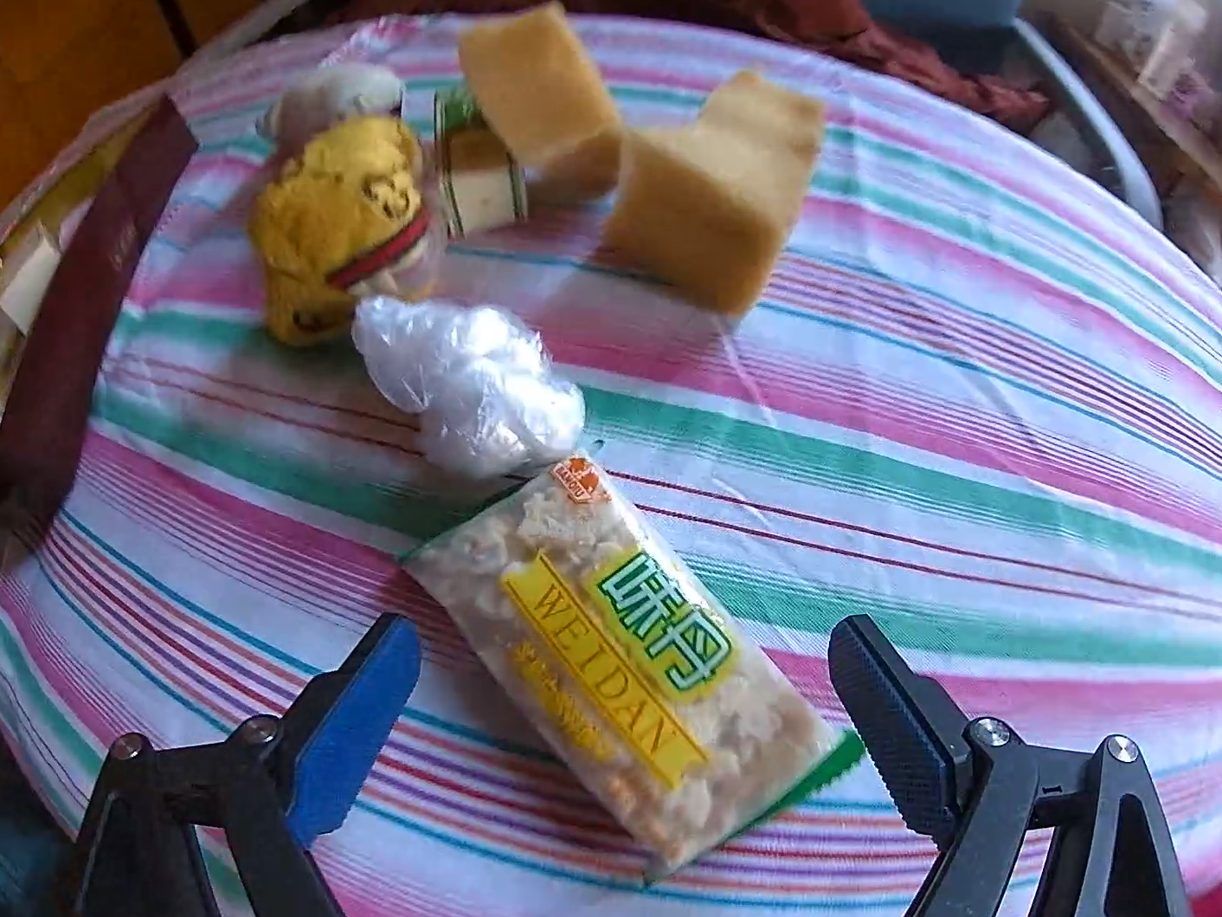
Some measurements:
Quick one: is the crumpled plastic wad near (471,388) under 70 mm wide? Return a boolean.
True

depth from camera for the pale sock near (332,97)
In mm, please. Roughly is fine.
166 mm

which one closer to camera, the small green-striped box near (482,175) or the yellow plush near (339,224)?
The yellow plush

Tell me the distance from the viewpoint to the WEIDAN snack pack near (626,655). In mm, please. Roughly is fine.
108 mm

